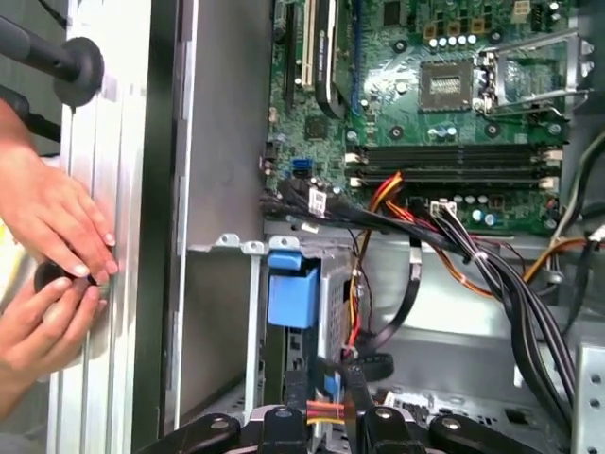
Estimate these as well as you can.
Prompt: depth from camera for point (x=328, y=91)
Response: about 10.6 in

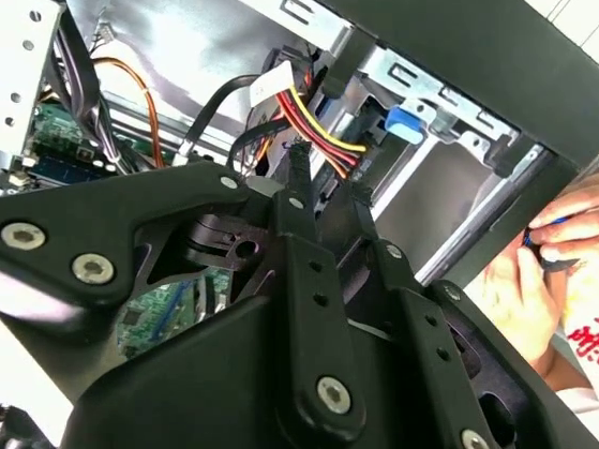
Prompt: depth from camera for point (x=377, y=253)
Response: about 4.8 in

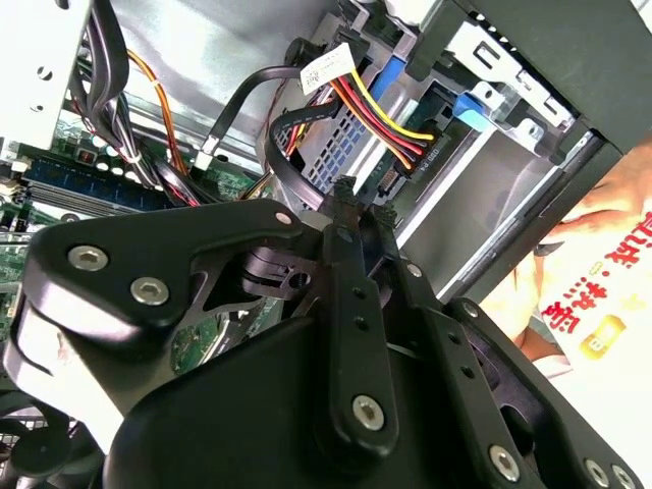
Prompt: depth from camera for point (x=206, y=71)
Response: about 10.8 in

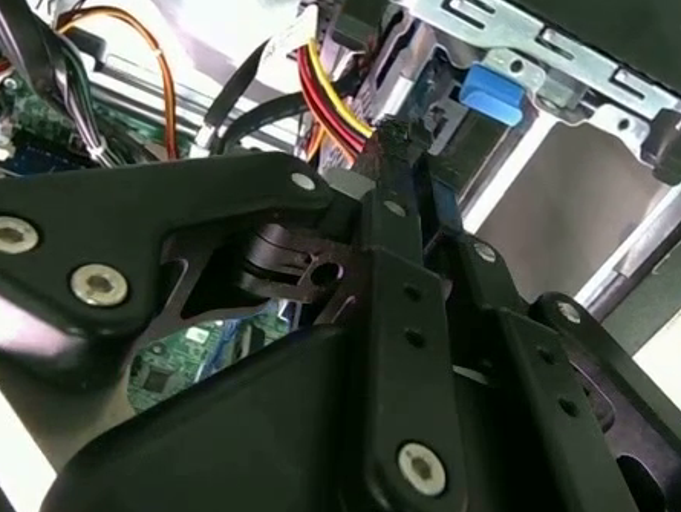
Prompt: depth from camera for point (x=499, y=276)
Response: about 4.8 in

